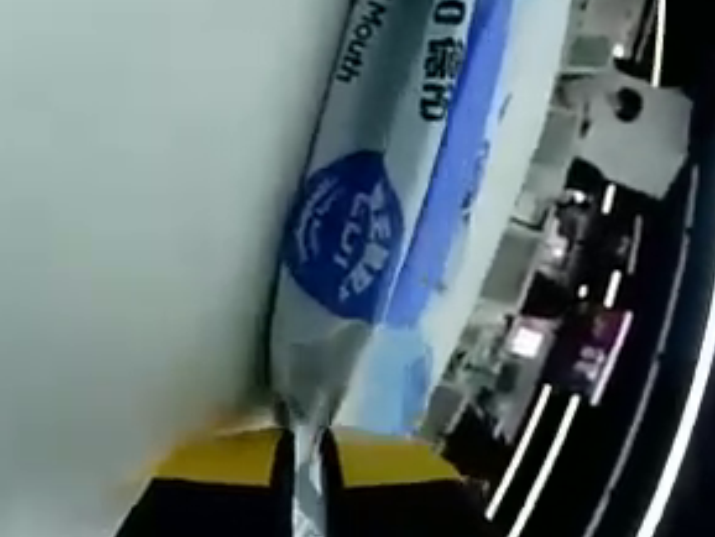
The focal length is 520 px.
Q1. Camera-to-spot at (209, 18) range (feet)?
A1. Around 0.2 ft

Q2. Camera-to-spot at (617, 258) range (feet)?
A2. Around 11.8 ft

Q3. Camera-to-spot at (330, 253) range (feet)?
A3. Around 0.3 ft

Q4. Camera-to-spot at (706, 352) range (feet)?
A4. Around 11.3 ft

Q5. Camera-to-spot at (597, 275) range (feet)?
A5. Around 11.8 ft

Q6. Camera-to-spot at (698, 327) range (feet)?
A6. Around 13.8 ft

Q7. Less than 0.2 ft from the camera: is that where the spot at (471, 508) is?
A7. Nope

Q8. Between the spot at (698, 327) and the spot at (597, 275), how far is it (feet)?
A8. Around 5.6 ft

